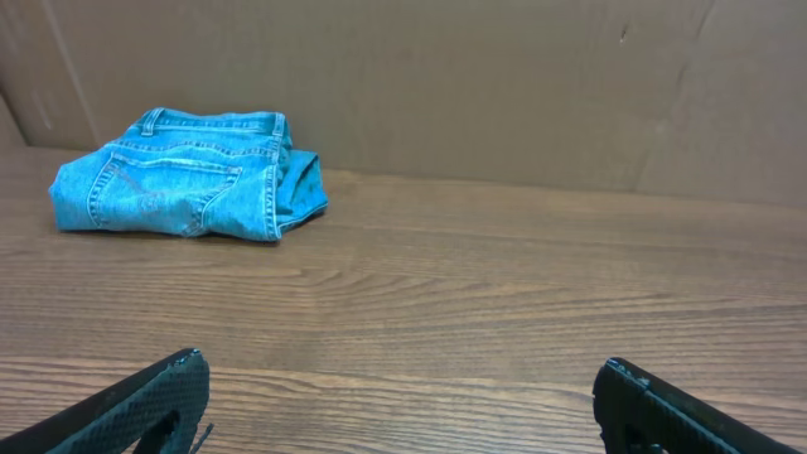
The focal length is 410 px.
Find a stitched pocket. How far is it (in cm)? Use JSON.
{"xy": [153, 196], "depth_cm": 41.8}
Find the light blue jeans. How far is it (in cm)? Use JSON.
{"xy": [197, 175], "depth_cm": 46.7}
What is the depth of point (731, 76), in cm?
54.6
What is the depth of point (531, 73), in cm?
54.5
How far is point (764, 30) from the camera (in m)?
0.517
